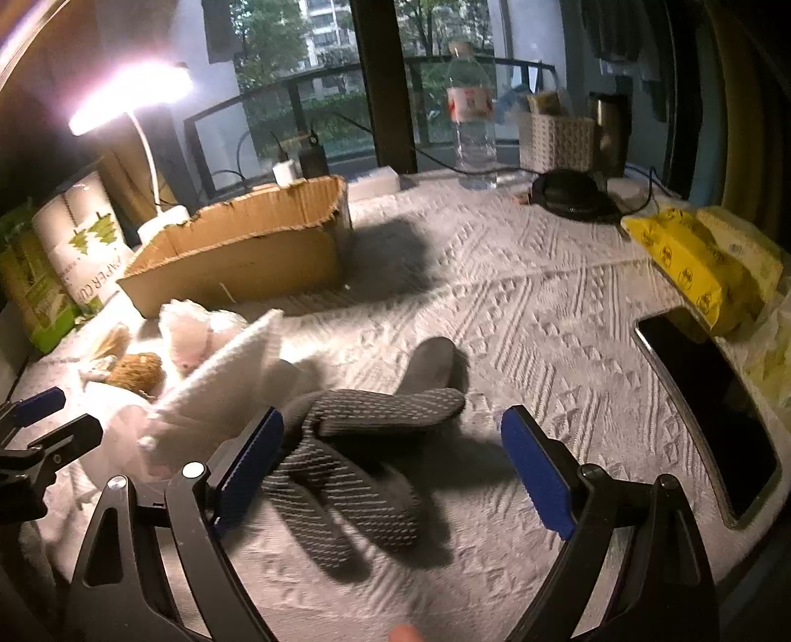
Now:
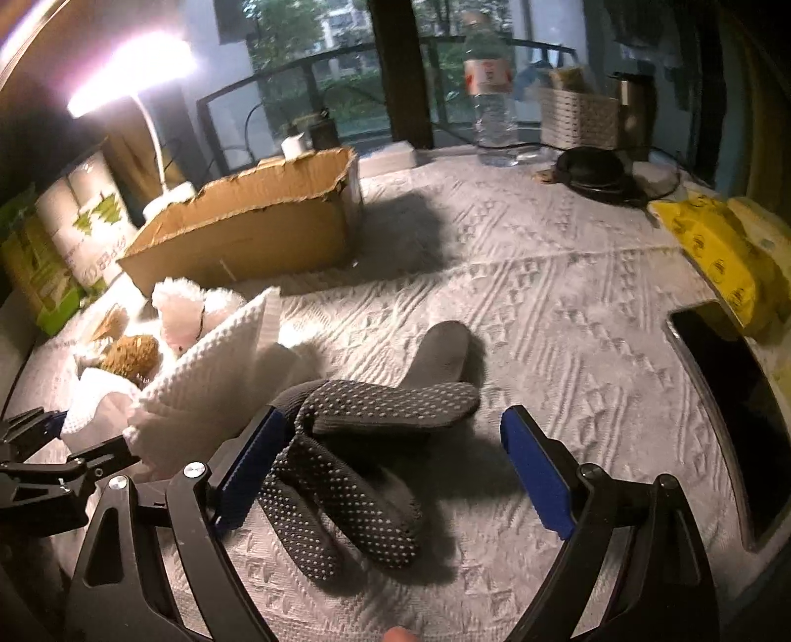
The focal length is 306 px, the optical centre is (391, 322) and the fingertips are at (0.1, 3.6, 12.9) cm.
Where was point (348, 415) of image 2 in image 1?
[352, 419]
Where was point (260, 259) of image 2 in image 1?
[258, 282]
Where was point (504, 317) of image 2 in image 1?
[484, 331]
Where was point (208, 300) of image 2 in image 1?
[213, 320]
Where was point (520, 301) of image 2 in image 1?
[499, 317]
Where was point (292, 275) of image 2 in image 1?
[289, 297]
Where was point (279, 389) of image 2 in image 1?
[286, 400]
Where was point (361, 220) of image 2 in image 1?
[351, 246]
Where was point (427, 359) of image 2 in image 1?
[416, 371]
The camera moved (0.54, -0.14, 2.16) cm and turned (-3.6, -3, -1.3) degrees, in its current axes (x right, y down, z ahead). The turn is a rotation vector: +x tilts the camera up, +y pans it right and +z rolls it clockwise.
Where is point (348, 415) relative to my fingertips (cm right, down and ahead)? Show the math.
In image 1: (352, 419)
Lens distortion: small
Corrected for the turn = (352, 419) rotated by (3.6, 3, 1.3) degrees = (367, 397)
Shift in x = 367 - 348 = 19 px
Pixels from centre = 367 - 391 = -24 px
Depth = (focal length · move right - pixels from centre · move ahead) / shift = (306 · 0.54 - (-24) · 2.16) / 19 = (165.24 - (-51.84)) / 19 = 217.08 / 19 = 11.4 cm
Right of the camera ≈ -1.7 cm
Down from the camera ≈ 3.6 cm
Offset = (right, down, depth) - fingertips = (-1.7, 3.6, 11.4) - (0.1, 3.6, 12.9) = (-1.8, 0.0, -1.5) cm
Between the fingers? yes
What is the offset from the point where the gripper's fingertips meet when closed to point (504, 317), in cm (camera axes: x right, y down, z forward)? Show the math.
In image 1: (484, 331)
Lens distortion: small
Corrected for the turn = (484, 331) rotated by (3.6, 3, 1.3) degrees = (502, 314)
Shift in y = 314 - 317 = -3 px, too small to triangulate
Depth by eye ≈ 17.3 cm
Right of the camera ≈ 6.7 cm
Down from the camera ≈ -0.3 cm
Offset = (right, down, depth) - fingertips = (6.7, -0.3, 17.3) - (0.1, 3.6, 12.9) = (6.6, -3.9, 4.4) cm
Between the fingers? no
